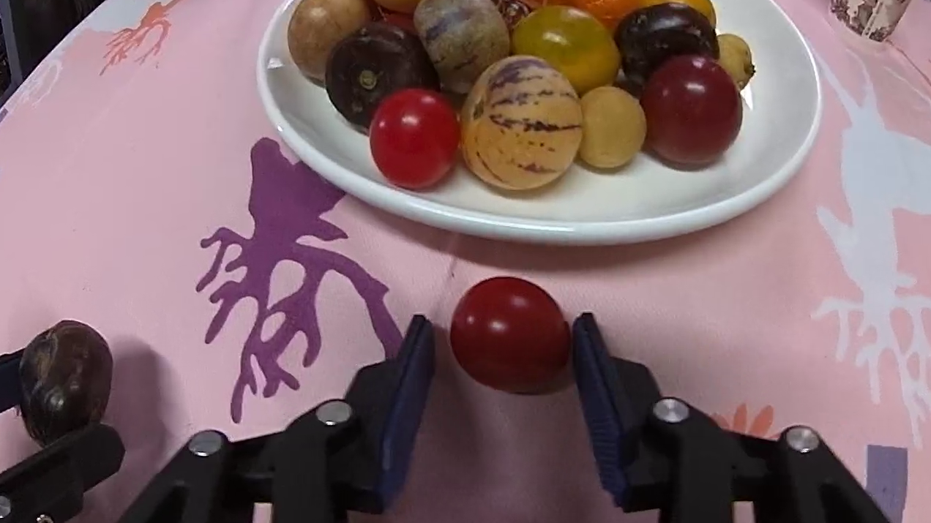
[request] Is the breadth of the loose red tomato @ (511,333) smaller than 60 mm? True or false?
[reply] true
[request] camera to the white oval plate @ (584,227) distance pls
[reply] 111 mm
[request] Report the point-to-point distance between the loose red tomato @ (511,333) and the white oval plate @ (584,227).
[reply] 32 mm
